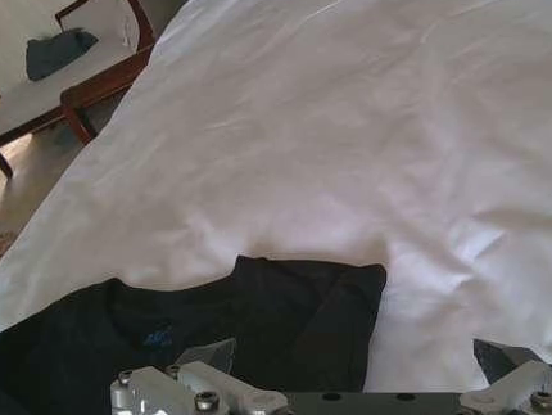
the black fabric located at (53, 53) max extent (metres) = 0.45
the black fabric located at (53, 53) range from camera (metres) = 3.21
